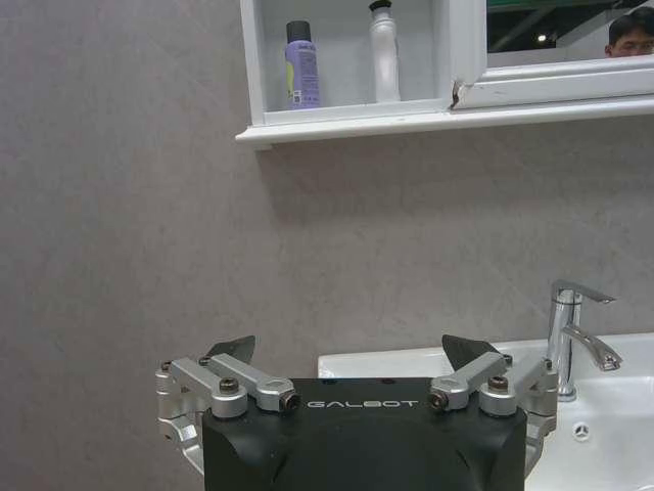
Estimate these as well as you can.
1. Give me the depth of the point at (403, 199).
Approx. 26.6 inches
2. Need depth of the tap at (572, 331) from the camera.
Approx. 23.5 inches
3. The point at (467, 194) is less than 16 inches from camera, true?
No
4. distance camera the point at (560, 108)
Approx. 21.0 inches
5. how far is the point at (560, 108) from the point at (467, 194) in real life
Approx. 7.3 inches
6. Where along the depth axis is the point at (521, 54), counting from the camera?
Approx. 22.9 inches
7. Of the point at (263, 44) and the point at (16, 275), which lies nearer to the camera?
The point at (263, 44)
